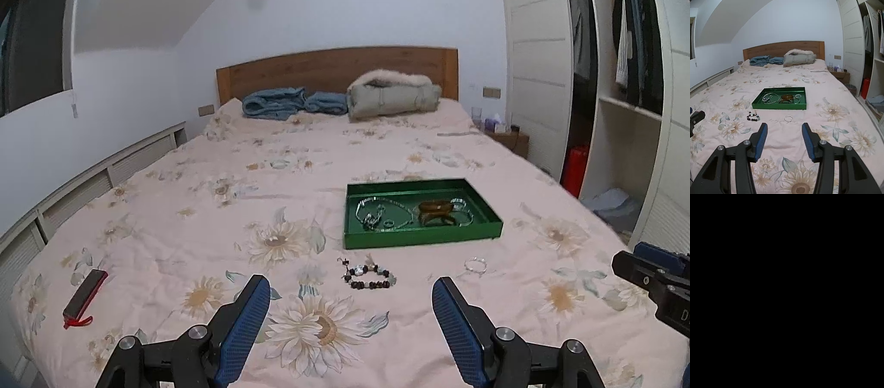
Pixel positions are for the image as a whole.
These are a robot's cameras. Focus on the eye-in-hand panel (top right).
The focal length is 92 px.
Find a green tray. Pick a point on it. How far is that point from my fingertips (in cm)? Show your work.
Where the fingertips would meet: at (785, 125), depth ≈ 12.9 cm
Green tray: at (778, 106), depth ≈ 47.2 cm
Forward = object depth - fingertip depth = 47.2 - 12.9 = 34.3 cm
Right of the fingertips ≈ -3.2 cm
Down from the fingertips ≈ -0.5 cm
Distance = sqrt(forward^2 + right^2 + down^2) = sqrt(34.3^2 + (-3.2)^2 + (-0.5)^2) = 34.5 cm
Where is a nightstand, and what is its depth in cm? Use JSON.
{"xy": [840, 74], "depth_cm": 144.0}
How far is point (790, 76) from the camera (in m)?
0.98
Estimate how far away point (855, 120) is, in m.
0.33
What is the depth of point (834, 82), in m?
0.75
